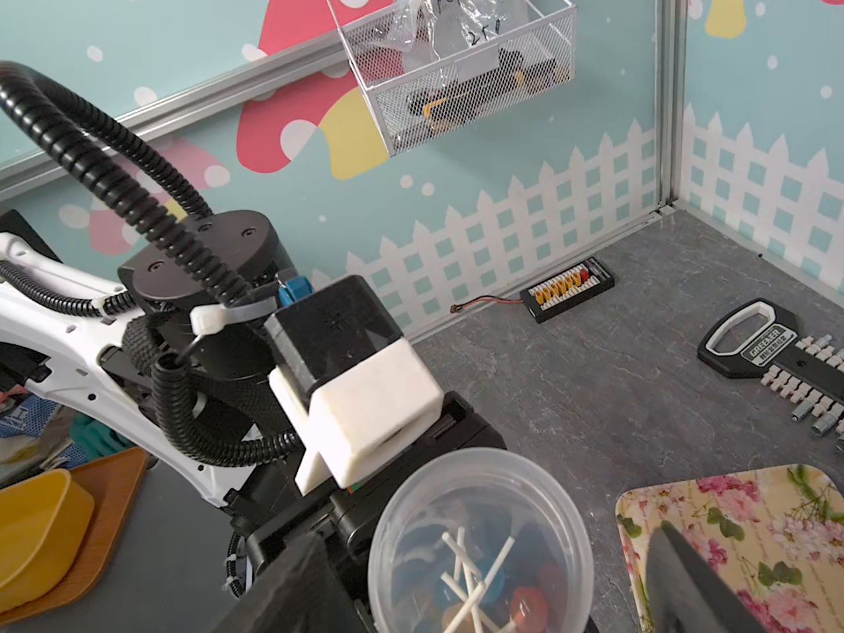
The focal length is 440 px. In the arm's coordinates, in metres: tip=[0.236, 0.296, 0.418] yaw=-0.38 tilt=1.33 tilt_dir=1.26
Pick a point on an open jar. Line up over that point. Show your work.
Open jar: pixel (572, 551)
Spot straight below the gripper: (506, 611)
Error right in the picture ≈ 0.018 m
Error up in the picture ≈ 0.012 m
Picture right, in the arm's axes = (cos(yaw), sin(yaw)) = (cos(-0.38), sin(-0.38)) = (0.929, -0.371)
Picture up, in the arm's axes = (-sin(yaw), cos(yaw)) = (0.371, 0.929)
Move = error right * picture right + error up * picture up = 0.018 * (0.929, -0.371) + 0.012 * (0.371, 0.929) = (0.021, 0.004) m
Goal = tip + move = (0.236, 0.296) + (0.021, 0.004) = (0.257, 0.300) m
Distance to move = sqrt(0.021^2 + 0.004^2) = 0.021 m
Lined up before moving (within 0.02 m)? 0.021 >= 0.02, so no
